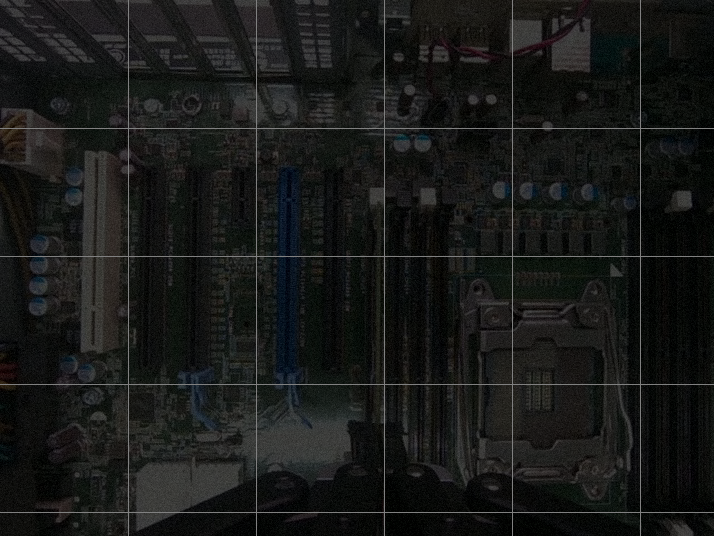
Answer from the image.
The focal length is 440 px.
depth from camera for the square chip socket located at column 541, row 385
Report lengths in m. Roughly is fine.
~0.20 metres
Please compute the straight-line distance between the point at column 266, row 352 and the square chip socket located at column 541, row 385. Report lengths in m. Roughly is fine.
~0.13 metres
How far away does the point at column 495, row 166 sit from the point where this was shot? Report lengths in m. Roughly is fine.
~0.21 metres
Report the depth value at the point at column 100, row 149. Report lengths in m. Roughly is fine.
~0.20 metres
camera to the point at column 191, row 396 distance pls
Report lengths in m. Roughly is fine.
~0.19 metres
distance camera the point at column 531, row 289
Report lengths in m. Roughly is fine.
~0.21 metres
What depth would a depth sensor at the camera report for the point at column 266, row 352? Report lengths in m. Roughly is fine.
~0.20 metres
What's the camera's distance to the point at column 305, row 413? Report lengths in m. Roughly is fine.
~0.20 metres
